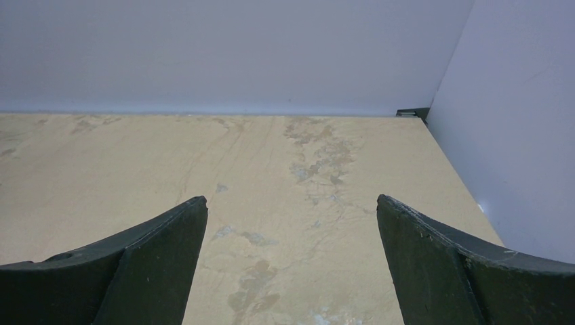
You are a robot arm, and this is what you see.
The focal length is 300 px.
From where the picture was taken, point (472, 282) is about 7.3 cm away.
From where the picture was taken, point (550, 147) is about 31.6 cm away.
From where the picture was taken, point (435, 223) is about 10.6 cm away.
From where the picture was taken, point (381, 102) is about 56.0 cm away.
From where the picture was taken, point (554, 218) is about 31.0 cm away.
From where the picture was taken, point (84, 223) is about 33.8 cm away.
